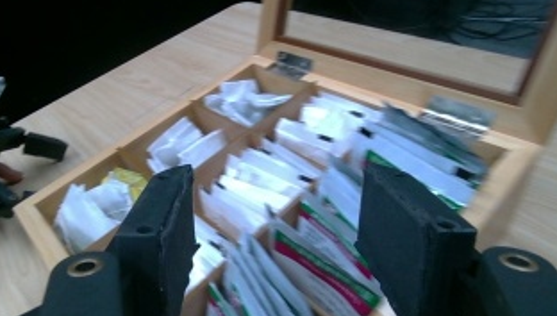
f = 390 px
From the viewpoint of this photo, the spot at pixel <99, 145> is 41.5 cm away.
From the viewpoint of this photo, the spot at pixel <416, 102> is 26.1 cm away.
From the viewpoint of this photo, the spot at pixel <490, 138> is 22.8 cm away.
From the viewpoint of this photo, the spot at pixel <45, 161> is 41.0 cm away.
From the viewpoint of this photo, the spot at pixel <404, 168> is 20.9 cm away.
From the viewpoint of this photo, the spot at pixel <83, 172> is 26.1 cm away.
